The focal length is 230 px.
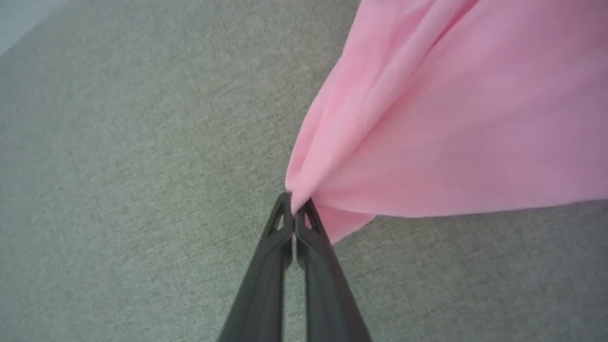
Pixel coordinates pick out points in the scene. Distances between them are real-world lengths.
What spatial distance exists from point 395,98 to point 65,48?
289mm

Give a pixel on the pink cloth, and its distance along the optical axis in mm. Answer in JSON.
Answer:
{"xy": [451, 119], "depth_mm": 115}

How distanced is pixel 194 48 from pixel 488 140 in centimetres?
18.8

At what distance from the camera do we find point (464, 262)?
112 millimetres

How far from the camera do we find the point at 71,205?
0.542ft

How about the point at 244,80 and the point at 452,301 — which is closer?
the point at 452,301

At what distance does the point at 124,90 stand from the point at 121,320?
162 mm

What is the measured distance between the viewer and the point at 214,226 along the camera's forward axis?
13.8cm

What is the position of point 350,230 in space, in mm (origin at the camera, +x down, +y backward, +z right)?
(34, -118, 25)

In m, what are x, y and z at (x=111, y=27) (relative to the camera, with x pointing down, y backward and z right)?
(-0.117, -0.192, -0.164)

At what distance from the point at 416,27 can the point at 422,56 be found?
0.050ft

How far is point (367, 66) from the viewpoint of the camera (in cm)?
11.9

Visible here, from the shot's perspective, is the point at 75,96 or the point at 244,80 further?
the point at 75,96

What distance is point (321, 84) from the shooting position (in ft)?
0.444

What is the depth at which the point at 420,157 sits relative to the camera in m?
0.116

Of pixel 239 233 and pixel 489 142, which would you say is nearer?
pixel 489 142

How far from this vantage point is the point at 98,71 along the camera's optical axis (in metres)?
0.184

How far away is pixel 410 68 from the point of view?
0.116 m
